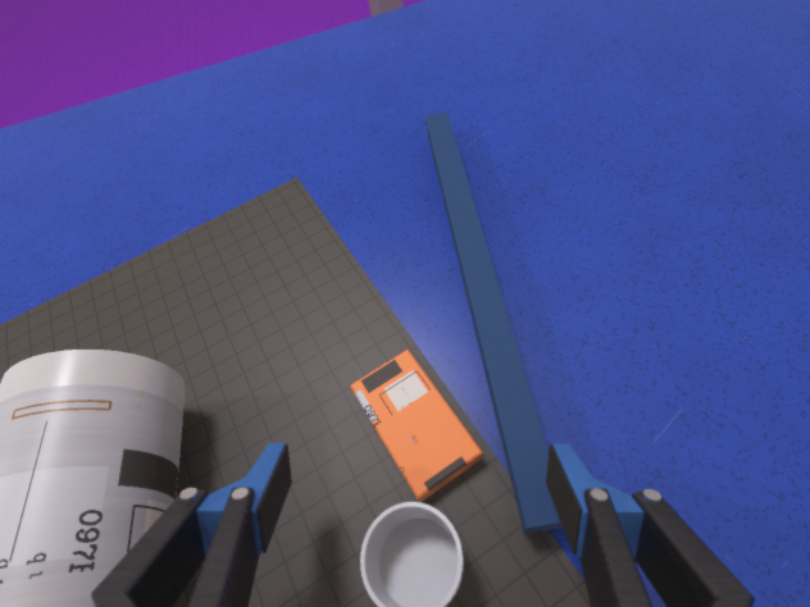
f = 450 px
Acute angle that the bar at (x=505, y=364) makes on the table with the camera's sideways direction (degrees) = 83
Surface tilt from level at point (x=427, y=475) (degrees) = 0
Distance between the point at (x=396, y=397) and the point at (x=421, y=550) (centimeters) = 6.0
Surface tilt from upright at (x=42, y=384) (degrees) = 81
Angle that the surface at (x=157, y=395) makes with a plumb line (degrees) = 14
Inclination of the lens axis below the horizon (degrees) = 56
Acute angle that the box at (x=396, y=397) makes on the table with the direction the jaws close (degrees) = 58
